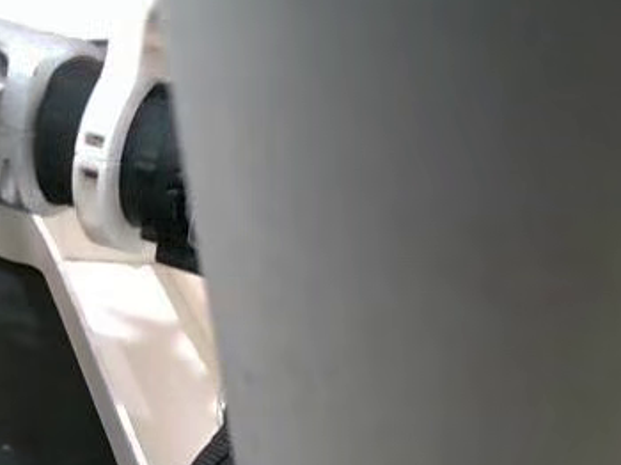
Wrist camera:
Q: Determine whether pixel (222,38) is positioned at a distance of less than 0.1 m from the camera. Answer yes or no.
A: yes
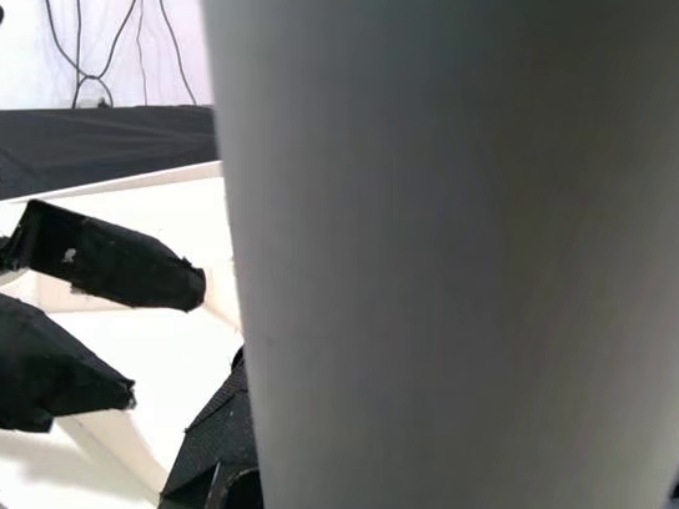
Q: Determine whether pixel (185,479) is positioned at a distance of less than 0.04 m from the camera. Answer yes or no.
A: no
